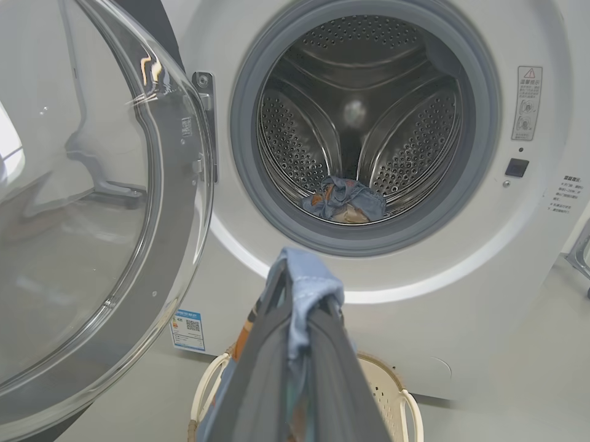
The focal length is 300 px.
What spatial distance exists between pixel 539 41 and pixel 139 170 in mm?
447

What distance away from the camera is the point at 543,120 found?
1.112 feet

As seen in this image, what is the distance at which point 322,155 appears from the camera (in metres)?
0.708

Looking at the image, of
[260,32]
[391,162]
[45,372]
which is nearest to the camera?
[45,372]

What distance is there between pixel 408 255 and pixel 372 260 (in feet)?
0.176

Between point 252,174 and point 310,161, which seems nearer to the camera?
point 252,174

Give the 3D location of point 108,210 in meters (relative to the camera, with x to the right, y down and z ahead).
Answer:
(-0.189, -0.011, 0.299)

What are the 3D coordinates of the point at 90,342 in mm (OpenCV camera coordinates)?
(-177, 106, 256)

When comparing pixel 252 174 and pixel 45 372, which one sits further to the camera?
pixel 252 174

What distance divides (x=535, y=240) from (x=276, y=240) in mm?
352

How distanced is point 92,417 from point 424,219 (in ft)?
2.035

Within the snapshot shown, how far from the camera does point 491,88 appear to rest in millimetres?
339

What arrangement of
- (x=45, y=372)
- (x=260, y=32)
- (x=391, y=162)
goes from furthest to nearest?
1. (x=391, y=162)
2. (x=260, y=32)
3. (x=45, y=372)

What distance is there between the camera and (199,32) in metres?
0.329

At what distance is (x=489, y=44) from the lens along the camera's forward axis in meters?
0.320

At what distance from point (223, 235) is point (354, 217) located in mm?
249

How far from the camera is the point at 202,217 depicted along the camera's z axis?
0.964ft

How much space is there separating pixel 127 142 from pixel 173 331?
39.8 centimetres

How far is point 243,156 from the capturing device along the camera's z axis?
1.299 feet

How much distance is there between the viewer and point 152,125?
0.956 ft

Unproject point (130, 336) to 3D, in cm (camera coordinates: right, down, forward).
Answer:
(-14.1, 9.9, 25.5)

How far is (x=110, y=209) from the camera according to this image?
0.988ft

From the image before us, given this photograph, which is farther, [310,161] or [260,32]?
[310,161]
